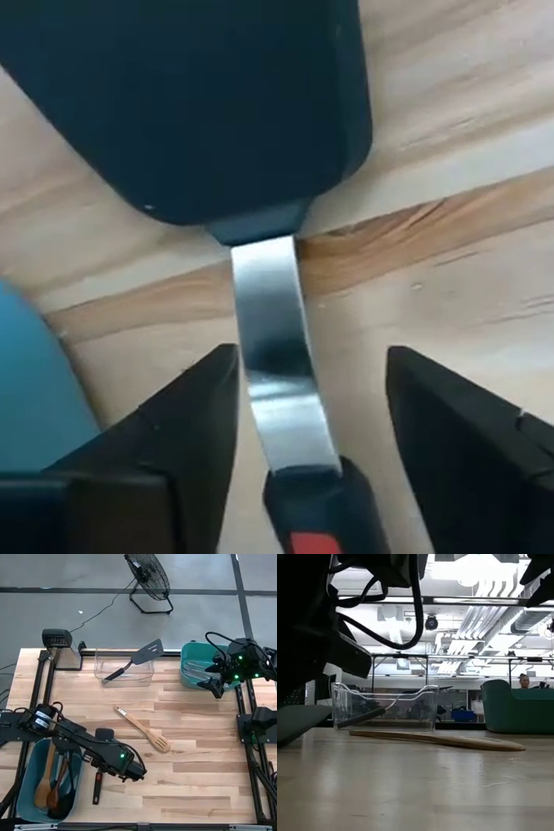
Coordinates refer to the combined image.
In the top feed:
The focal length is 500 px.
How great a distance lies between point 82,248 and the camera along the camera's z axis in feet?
0.474

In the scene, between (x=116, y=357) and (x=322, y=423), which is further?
(x=116, y=357)

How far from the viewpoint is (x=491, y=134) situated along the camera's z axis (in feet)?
0.326

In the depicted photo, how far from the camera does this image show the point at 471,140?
10.1cm

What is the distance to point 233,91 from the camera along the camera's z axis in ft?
0.309

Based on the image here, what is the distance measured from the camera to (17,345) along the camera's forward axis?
14.1cm

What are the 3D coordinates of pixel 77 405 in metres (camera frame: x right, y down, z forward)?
(-0.061, 0.039, 0.151)

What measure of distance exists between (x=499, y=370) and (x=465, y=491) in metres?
0.058

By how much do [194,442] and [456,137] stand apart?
7.8 centimetres

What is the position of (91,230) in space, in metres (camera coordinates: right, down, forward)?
(-0.053, -0.013, 0.141)

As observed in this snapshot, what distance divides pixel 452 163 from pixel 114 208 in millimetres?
87

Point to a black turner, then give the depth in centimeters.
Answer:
[183, 106], 9.8 centimeters

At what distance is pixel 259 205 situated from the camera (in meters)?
0.112

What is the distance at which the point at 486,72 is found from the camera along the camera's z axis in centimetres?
9.5

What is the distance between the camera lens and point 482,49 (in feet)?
0.309

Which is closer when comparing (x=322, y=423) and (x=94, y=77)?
(x=94, y=77)

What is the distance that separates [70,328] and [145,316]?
3.1 centimetres

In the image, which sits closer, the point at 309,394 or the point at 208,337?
the point at 309,394
